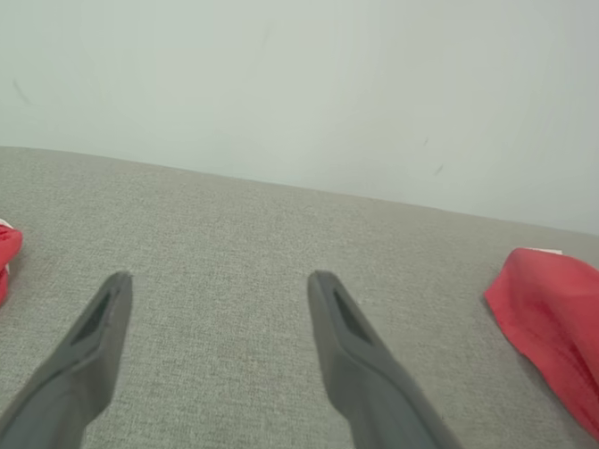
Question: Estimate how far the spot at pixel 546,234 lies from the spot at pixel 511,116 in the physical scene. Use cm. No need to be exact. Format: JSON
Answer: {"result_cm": 21}

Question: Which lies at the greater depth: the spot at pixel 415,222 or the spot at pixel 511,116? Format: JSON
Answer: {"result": "spot at pixel 511,116"}

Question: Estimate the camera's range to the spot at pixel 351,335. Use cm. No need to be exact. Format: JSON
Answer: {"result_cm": 9}

